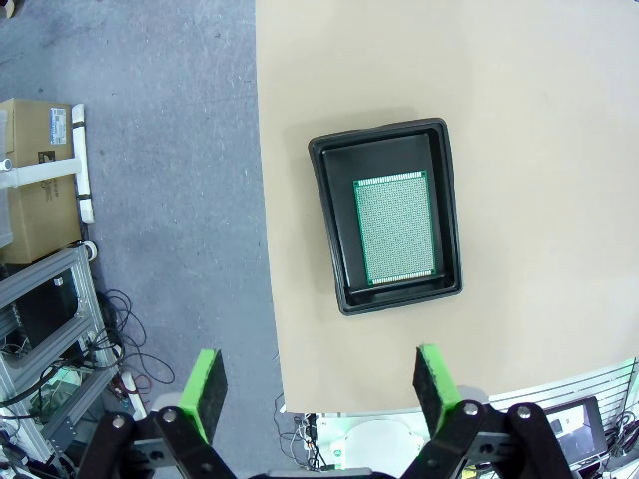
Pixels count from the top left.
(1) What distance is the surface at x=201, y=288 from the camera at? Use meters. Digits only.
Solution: 1.386
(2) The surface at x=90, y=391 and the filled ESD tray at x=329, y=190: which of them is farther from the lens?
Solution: surface at x=90, y=391
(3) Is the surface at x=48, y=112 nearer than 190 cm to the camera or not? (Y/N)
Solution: Y
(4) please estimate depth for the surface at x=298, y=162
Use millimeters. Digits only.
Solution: 371
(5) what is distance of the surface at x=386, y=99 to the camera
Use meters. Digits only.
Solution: 0.350
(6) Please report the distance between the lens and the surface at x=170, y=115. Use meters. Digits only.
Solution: 1.197
